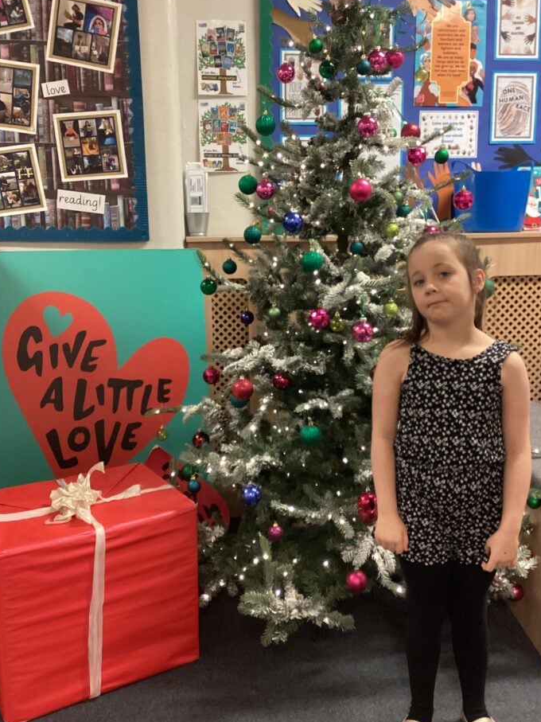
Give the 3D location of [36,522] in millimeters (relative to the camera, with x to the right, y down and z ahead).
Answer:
(-611, 421, 1769)

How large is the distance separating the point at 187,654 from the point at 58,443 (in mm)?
903

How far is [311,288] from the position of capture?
186cm

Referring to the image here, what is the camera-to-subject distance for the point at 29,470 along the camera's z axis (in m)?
2.43

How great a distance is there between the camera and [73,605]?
171 centimetres

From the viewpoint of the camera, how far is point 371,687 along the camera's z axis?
5.99 ft

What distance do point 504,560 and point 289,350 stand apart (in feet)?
2.61

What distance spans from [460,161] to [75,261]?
1558 mm

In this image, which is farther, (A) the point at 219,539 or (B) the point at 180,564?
(A) the point at 219,539

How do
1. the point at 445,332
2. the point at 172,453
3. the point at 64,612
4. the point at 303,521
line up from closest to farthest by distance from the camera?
the point at 445,332 → the point at 64,612 → the point at 303,521 → the point at 172,453

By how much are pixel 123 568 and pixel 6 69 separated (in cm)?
169

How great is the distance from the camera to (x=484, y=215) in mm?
2528

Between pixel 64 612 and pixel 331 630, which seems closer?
pixel 64 612

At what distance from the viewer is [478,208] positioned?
99.5 inches

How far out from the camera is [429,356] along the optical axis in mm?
1388

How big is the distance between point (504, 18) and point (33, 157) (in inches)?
73.8

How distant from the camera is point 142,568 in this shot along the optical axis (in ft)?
5.90

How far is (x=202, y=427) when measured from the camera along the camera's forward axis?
7.24ft

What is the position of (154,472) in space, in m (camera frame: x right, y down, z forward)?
(-0.39, 0.38, 2.31)

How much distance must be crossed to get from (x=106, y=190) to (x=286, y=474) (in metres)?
1.20

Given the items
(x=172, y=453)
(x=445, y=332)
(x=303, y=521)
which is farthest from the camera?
(x=172, y=453)

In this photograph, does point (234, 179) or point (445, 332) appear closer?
point (445, 332)

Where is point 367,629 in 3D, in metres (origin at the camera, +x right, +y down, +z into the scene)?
(0.30, 0.82, 2.08)
